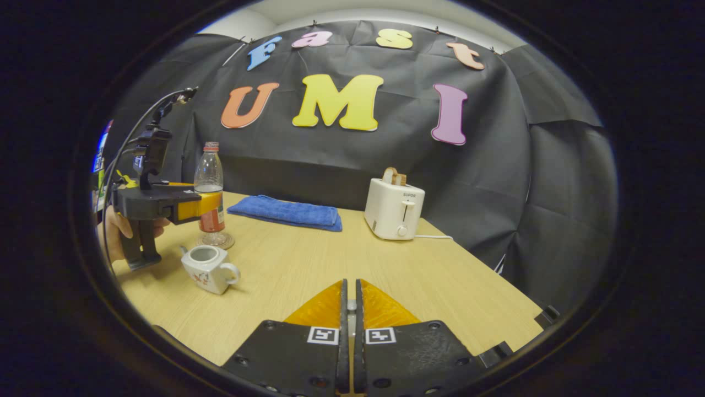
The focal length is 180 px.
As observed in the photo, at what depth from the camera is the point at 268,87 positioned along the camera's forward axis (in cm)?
58.6

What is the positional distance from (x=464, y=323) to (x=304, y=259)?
0.304 metres

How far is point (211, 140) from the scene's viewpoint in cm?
65.2

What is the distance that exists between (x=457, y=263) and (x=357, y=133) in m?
0.574

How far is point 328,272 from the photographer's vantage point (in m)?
0.300

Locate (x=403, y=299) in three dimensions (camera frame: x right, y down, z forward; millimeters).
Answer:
(86, 147, 241)

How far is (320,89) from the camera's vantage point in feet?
1.852

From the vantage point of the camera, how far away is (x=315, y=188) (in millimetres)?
695

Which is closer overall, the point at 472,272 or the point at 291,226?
the point at 472,272

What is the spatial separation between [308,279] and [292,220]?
260 millimetres

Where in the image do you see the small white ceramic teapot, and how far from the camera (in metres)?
(208, 268), 0.154 metres

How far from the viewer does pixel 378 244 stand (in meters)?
0.444

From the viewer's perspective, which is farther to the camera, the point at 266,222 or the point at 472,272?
the point at 266,222

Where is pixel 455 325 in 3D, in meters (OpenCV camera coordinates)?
(0.152, 0.176, 0.175)

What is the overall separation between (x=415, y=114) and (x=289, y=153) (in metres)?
0.506

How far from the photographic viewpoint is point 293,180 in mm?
693

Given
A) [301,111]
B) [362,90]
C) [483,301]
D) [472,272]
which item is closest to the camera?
[483,301]

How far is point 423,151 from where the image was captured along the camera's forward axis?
57.9 cm
